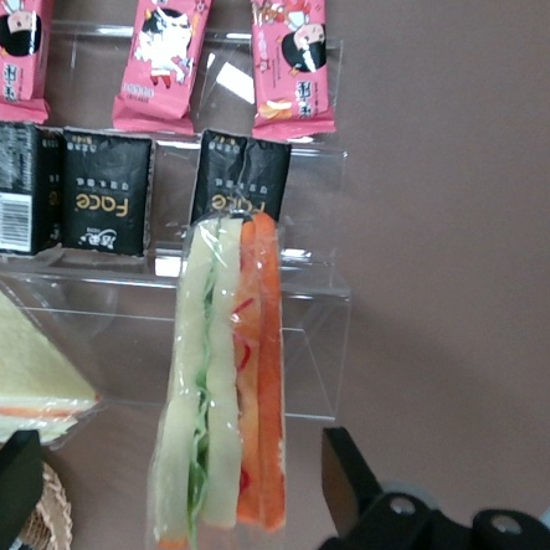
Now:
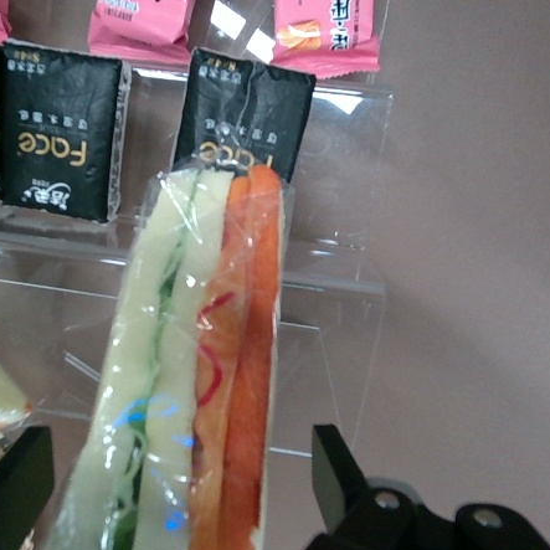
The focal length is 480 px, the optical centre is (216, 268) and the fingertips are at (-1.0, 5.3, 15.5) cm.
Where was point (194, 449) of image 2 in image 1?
[238, 397]
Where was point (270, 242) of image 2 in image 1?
[272, 264]
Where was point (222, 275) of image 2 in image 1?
[244, 287]
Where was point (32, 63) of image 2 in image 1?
[86, 145]
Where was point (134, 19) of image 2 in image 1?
[150, 101]
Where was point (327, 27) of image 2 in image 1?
[295, 102]
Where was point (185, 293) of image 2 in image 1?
[221, 301]
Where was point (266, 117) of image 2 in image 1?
[258, 176]
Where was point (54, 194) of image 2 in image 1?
[103, 238]
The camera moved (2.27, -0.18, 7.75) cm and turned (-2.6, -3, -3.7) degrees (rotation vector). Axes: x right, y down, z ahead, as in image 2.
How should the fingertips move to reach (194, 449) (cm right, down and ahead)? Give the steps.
Match in image 1: (238, 397)
Lens distortion: small
Corrected for the turn = (238, 397) rotated by (2.6, 3, 3.7) degrees = (255, 376)
Disparity in y = 376 - 449 = -73 px
Pixels from centre = 376 - 268 = 108 px
Depth = (focal length * move down - pixels from centre * move ahead) / disparity = (480 * (-0.18) - 108 * 7.75) / (-73) = (-86.4 - 837) / (-73) = -923.4 / (-73) = 12.6 cm
Right of the camera = (x - centre x) * depth / focal length = (194 - 216) * 12.6 / 480 = -0.6 cm
Down from the camera = (y - centre y) * depth / focal length = (449 - 268) * 12.6 / 480 = 4.8 cm
From the fingertips = (right, down, depth) - fingertips = (-0.6, 4.8, 12.6) - (-1.0, 5.3, 15.5) = (0.4, -0.5, -2.9) cm
Is that point where the fingertips would close? maybe
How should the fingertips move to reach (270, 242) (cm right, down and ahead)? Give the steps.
Match in image 1: (272, 264)
Lens distortion: small
Corrected for the turn = (272, 264) rotated by (2.6, 3, 3.7) degrees = (299, 247)
Disparity in x = 299 - 270 = 29 px
Pixels from centre = 299 - 216 = 83 px
Depth = (focal length * move right - pixels from centre * move ahead) / disparity = (480 * 2.27 - 83 * 7.75) / 29 = (1089.6 - 643.25) / 29 = 446.35 / 29 = 15.4 cm
Right of the camera = (x - centre x) * depth / focal length = (270 - 216) * 15.4 / 480 = 1.7 cm
Down from the camera = (y - centre y) * depth / focal length = (242 - 268) * 15.4 / 480 = -0.8 cm
From the fingertips = (right, down, depth) - fingertips = (1.7, -0.8, 15.4) - (-1.0, 5.3, 15.5) = (2.7, -6.1, -0.1) cm
Is that point where the fingertips would close? no
